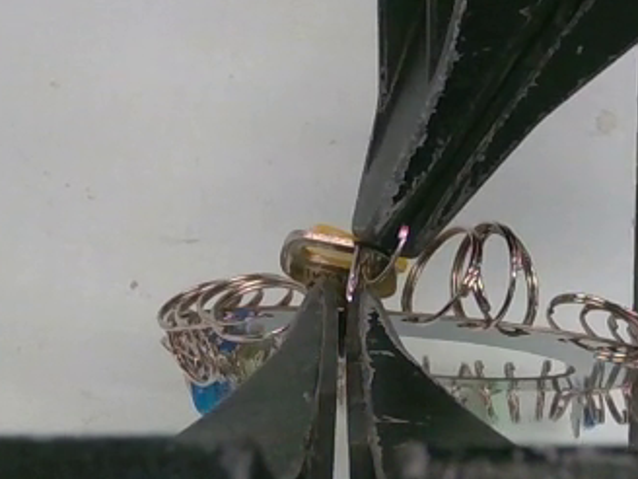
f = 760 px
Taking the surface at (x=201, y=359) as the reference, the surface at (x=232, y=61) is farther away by 23.5 centimeters.
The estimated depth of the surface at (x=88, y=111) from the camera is 43.9 centimeters.
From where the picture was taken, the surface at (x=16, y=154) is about 43.9 centimeters away.
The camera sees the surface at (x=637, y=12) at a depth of 11.5 centimeters.
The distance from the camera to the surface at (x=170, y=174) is 41.8 centimeters.
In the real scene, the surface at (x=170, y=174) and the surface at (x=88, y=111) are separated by 6.7 centimeters, point to point.
